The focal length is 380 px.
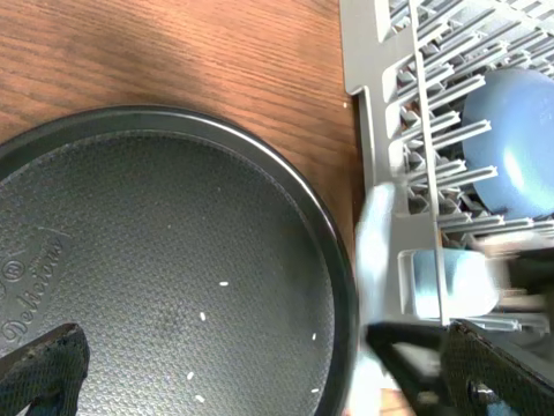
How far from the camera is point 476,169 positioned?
0.437 meters

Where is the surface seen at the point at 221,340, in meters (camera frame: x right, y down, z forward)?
(-0.048, 0.114, 0.320)

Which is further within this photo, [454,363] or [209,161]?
[209,161]

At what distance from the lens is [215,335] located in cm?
31.9

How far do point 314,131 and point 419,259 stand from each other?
17.3 centimetres

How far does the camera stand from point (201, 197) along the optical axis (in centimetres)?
33.4

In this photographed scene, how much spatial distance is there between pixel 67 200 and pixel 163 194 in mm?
74

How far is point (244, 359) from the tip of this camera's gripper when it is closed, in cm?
25.3

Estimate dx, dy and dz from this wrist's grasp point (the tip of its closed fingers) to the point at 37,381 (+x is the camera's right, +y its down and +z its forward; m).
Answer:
(-0.044, 0.001, -0.022)

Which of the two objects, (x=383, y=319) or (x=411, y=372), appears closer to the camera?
(x=411, y=372)

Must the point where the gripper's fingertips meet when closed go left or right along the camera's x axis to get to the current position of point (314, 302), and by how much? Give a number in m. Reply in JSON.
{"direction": "right", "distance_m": 0.040}

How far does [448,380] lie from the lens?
0.094 m

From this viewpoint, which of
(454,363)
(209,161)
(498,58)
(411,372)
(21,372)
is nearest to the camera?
(21,372)

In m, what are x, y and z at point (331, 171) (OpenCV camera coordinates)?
(0.060, -0.040, 0.417)

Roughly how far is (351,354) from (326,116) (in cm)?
25.4

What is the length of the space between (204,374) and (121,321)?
0.082m

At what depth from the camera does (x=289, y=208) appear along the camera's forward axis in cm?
37.7

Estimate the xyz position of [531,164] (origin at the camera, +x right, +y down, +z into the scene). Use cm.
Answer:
(28.7, -4.9, 42.9)

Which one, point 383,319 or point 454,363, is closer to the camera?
point 454,363

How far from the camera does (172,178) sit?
325mm

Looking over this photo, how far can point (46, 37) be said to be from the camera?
299 millimetres

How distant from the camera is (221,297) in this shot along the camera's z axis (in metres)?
0.327

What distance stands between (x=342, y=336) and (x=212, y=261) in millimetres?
151

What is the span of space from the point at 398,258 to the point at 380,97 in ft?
0.550

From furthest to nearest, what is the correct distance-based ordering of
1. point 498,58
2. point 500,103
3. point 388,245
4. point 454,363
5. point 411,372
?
1. point 498,58
2. point 500,103
3. point 388,245
4. point 411,372
5. point 454,363

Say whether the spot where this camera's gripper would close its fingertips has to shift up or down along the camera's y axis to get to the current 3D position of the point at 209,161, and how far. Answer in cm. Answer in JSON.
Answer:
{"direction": "up", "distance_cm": 7.7}

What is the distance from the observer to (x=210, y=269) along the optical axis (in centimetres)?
32.7
